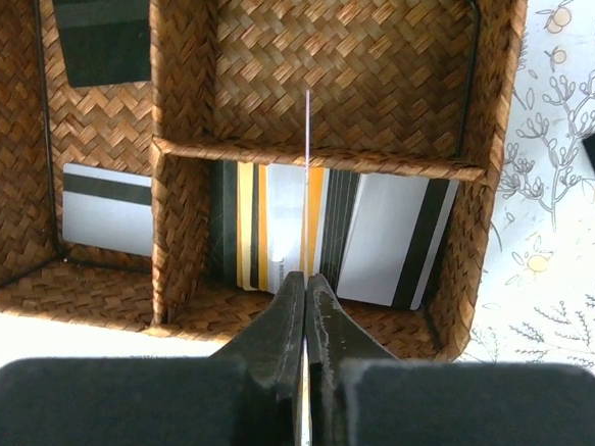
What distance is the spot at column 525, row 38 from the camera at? 23.9 centimeters
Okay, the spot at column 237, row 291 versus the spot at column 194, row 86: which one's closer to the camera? the spot at column 194, row 86
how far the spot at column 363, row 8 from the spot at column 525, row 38 9.1 centimeters
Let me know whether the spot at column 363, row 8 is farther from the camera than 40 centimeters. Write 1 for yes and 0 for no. 0
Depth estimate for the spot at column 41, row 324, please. 33.2 centimeters
